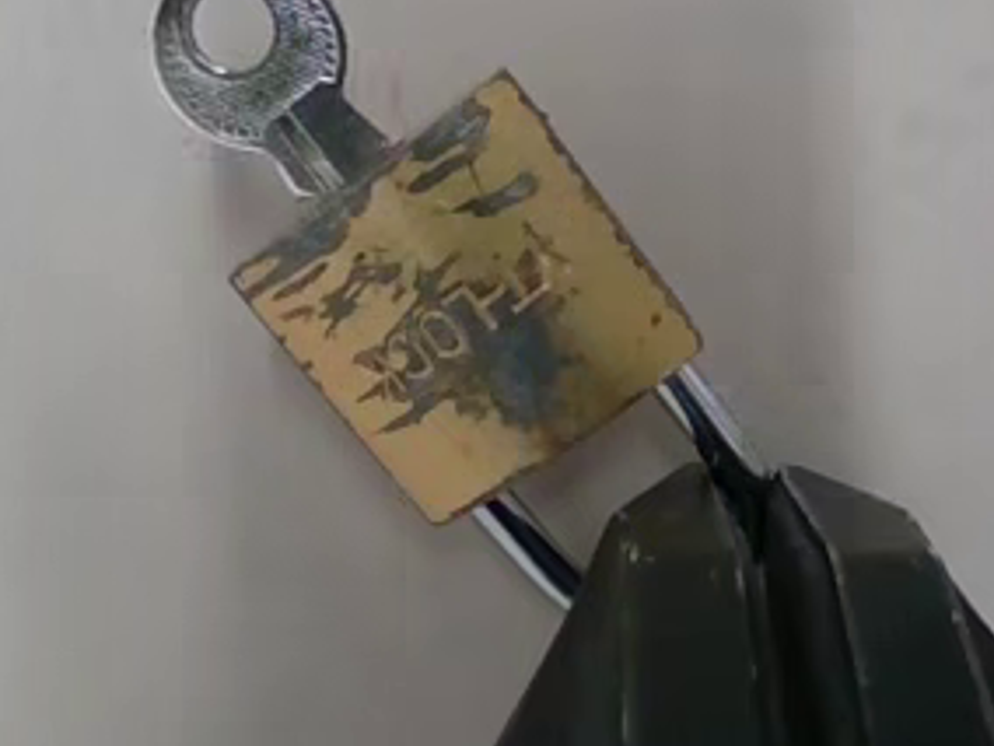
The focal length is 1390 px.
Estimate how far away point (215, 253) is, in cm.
10.2
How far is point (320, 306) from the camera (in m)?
0.096
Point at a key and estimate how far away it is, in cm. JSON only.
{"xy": [463, 299], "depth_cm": 9.6}
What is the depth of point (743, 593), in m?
0.077
